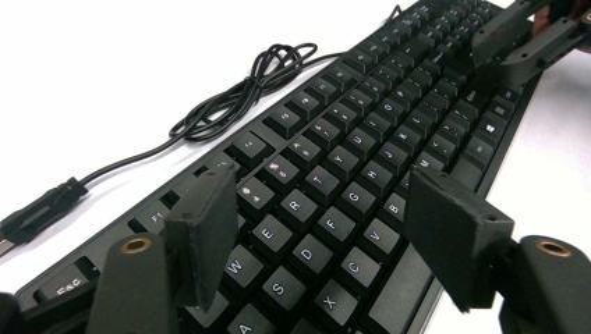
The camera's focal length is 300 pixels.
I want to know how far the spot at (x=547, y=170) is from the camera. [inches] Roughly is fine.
About 8 in
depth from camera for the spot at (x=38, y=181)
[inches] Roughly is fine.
About 6 in
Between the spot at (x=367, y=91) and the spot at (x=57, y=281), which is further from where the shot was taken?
The spot at (x=367, y=91)
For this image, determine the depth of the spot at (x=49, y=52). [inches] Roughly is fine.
About 8 in
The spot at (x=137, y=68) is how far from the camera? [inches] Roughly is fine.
About 9 in
